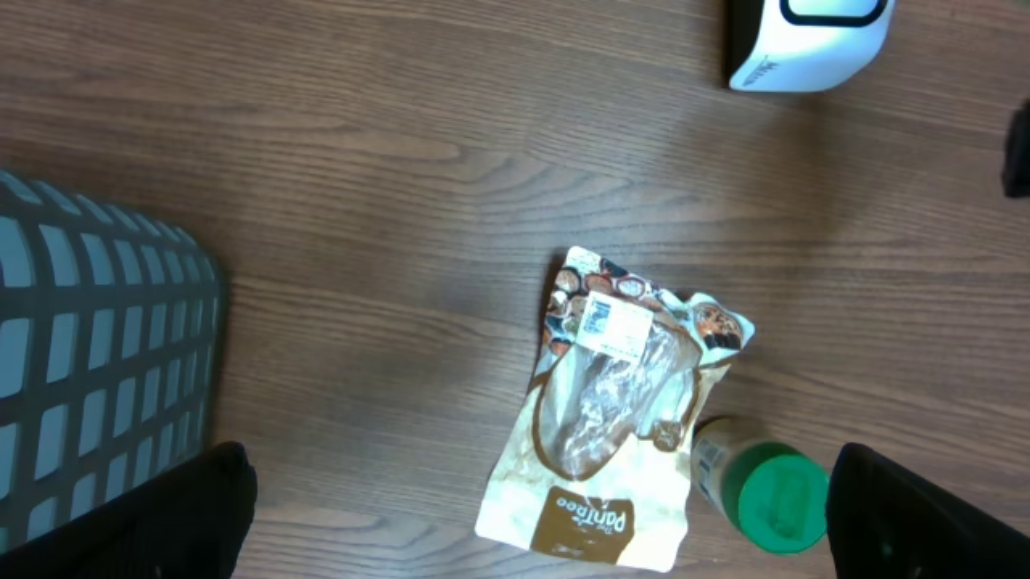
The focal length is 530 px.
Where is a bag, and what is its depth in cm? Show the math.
Location: (588, 488)
Endpoints: (530, 391), (689, 444)
Apparent span = sqrt((689 - 530)^2 + (444 - 391)^2) = 168 px
Real span ≈ 12.9 cm
Depth = focal length * real span / apparent span = 530 * 12.9 / 168 = 40.7 cm
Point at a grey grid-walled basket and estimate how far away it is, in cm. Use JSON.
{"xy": [113, 282], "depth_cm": 22.2}
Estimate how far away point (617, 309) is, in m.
0.366
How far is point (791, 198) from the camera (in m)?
0.408
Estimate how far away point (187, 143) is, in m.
0.371
